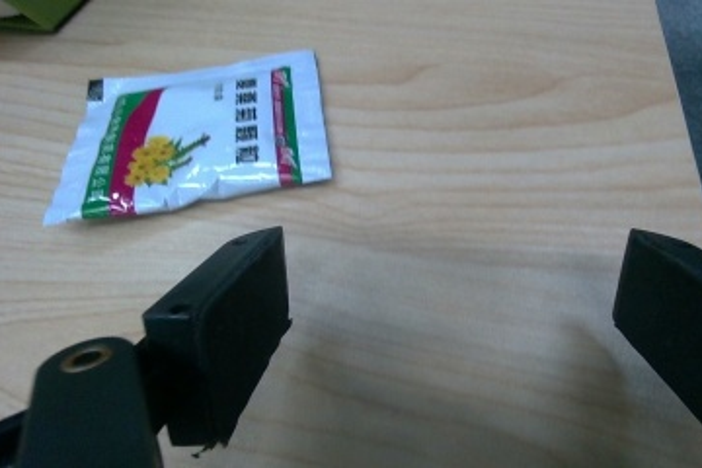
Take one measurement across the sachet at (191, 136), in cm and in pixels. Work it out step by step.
Real span ≈ 8.4 cm
Edge pixels: (67, 154), (324, 117)
Apparent span = √((324 − 67)² + (154 − 117)²) = 260 px
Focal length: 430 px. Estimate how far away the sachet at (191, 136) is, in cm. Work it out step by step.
Depth = focal length × real span / apparent span = 430 × 8.4 / 260 = 13.9 cm
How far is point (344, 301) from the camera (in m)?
0.12
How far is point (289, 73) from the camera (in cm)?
15.9
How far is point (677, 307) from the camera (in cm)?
7.6
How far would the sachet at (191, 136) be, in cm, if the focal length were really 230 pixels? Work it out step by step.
Depth = focal length × real span / apparent span = 230 × 8.4 / 260 = 7.4 cm
